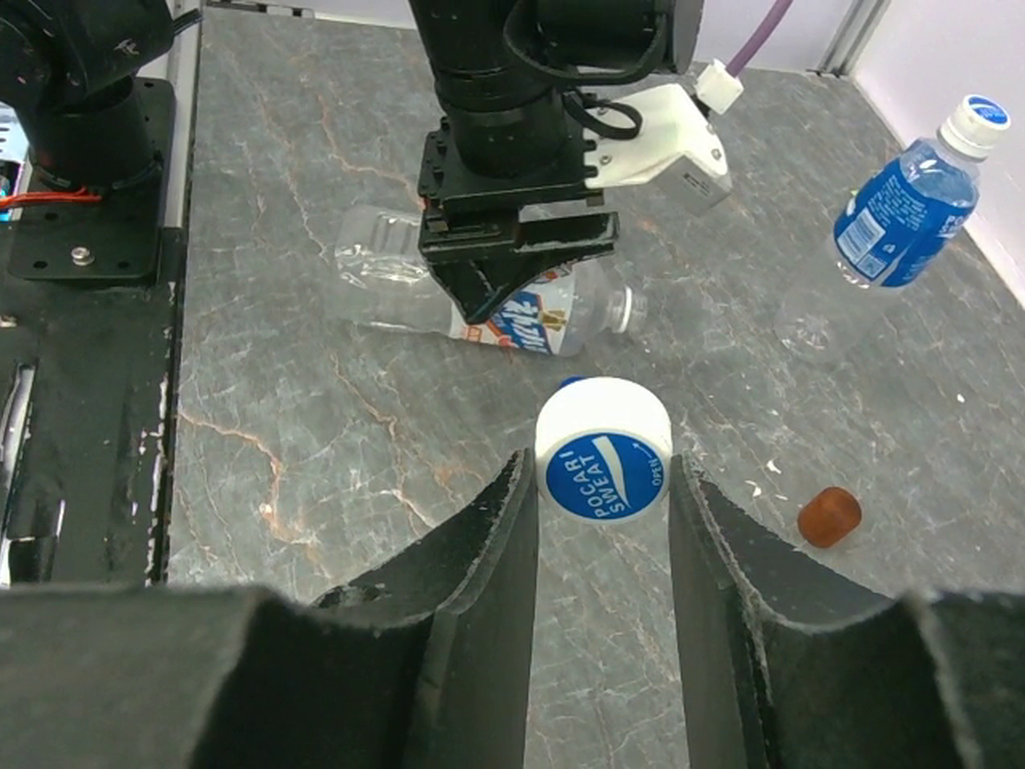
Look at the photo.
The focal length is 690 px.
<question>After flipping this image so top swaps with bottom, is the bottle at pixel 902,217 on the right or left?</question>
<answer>Right.</answer>
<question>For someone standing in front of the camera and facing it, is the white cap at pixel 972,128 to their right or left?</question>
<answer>Left.</answer>
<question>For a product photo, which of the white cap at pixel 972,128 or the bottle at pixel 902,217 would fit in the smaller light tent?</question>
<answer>The white cap.</answer>
